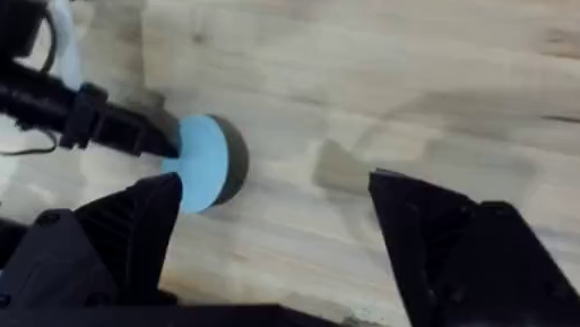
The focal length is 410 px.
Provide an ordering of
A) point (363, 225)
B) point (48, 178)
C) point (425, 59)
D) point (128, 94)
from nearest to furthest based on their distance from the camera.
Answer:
1. point (425, 59)
2. point (363, 225)
3. point (128, 94)
4. point (48, 178)

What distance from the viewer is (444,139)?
44.3 centimetres

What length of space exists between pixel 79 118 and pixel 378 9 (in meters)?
0.33

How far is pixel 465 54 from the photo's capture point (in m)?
0.43

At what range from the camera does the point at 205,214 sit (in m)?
0.51

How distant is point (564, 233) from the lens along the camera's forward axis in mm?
430

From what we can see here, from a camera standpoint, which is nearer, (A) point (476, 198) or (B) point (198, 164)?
(A) point (476, 198)

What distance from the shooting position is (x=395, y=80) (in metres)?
0.45

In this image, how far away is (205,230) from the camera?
1.684 feet

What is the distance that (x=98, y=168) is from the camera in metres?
0.54

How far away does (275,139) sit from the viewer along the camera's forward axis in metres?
0.48

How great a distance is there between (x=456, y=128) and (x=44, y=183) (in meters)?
0.53

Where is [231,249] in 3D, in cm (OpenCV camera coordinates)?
(-7.3, 10.6, 50.9)

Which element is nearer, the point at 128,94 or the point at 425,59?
the point at 425,59

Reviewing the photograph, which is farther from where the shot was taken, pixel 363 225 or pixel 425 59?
pixel 363 225

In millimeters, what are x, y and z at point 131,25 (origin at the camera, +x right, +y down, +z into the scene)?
(-197, -172, 503)

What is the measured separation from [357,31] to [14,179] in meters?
0.51

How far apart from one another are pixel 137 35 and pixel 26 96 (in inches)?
6.34

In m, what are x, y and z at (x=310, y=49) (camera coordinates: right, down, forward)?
(0.023, -0.128, 0.462)

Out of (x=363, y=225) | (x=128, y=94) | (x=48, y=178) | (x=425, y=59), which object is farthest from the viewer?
(x=48, y=178)

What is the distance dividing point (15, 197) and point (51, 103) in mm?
254

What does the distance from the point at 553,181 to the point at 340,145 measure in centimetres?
21.5

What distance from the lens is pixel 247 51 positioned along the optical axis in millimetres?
477
